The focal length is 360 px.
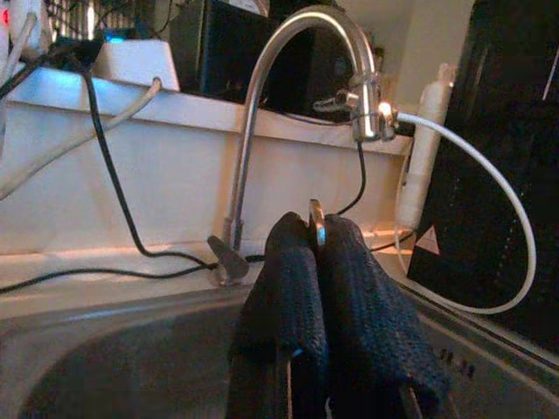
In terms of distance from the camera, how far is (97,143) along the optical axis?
0.376 m

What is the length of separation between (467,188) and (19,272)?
570mm

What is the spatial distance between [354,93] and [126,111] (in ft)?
0.699

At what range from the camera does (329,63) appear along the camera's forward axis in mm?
562

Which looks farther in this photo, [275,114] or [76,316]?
[275,114]

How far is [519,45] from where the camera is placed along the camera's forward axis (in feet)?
1.530

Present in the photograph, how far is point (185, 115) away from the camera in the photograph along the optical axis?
41.4 centimetres

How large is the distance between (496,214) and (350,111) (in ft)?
0.995

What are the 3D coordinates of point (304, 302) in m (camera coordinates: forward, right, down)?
(0.063, 0.004, 0.016)

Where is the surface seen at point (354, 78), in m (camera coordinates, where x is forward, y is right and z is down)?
(0.287, 0.058, -0.110)

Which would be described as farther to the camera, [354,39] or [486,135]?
[486,135]

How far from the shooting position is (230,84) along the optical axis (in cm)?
52.5

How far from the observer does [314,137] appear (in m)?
0.530

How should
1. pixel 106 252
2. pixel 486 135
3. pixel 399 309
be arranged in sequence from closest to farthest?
1. pixel 399 309
2. pixel 106 252
3. pixel 486 135

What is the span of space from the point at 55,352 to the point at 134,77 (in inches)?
10.56

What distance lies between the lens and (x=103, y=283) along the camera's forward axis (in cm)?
41.7

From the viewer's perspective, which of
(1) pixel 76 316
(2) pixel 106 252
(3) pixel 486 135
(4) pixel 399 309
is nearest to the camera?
(4) pixel 399 309

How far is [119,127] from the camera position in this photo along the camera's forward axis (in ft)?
1.268

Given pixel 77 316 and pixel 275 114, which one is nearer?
pixel 77 316

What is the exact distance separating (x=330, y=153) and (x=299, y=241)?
52.4cm

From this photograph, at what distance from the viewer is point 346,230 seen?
8.5 centimetres

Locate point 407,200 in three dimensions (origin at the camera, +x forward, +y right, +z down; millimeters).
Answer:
(596, 211, -19)
